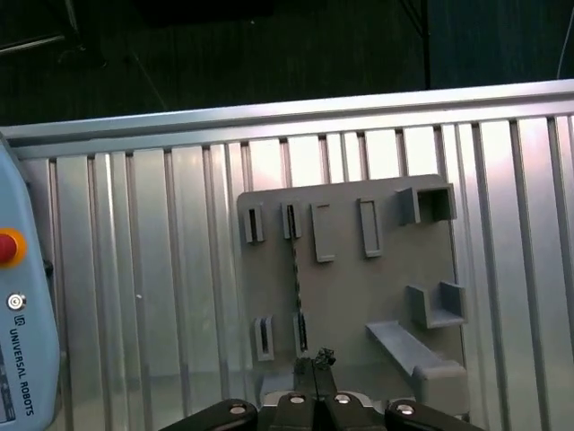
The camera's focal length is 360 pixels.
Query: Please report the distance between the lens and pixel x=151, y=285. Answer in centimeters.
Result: 35.4 centimeters
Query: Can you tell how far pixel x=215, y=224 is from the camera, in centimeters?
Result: 35.7 centimeters
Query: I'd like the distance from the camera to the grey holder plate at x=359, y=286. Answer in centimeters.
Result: 34.9 centimeters
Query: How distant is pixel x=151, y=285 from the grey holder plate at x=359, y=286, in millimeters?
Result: 207 millimeters
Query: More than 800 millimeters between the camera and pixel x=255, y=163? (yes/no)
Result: No
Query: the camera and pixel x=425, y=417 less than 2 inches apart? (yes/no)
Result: No
